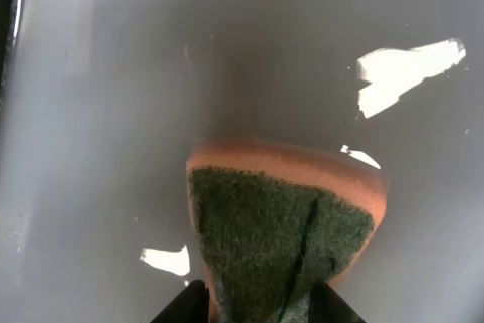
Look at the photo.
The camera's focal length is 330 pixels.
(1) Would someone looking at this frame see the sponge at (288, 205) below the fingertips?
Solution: no
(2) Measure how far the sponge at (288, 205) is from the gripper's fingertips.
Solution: 0.035 m
